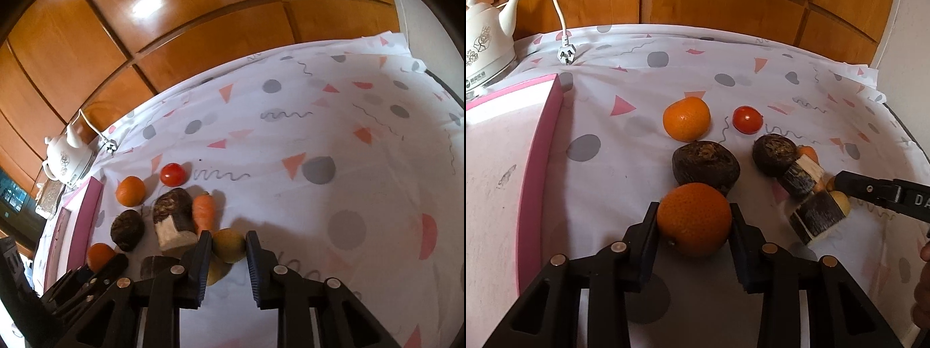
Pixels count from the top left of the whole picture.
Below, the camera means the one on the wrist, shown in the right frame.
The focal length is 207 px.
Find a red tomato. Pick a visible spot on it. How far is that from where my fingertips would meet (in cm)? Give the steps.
Where the fingertips would meet: pixel (692, 206), depth ≈ 13.1 cm
Red tomato: pixel (748, 120), depth ≈ 19.1 cm
Forward = object depth - fingertip depth = 19.1 - 13.1 = 6.0 cm
Right of the fingertips ≈ 5.3 cm
Down from the fingertips ≈ -6.6 cm
Total distance = sqrt(forward^2 + right^2 + down^2) = sqrt(6.0^2 + 5.3^2 + (-6.6)^2) = 10.4 cm
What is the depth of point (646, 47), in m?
0.321
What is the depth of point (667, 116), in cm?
16.7
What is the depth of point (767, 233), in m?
0.127
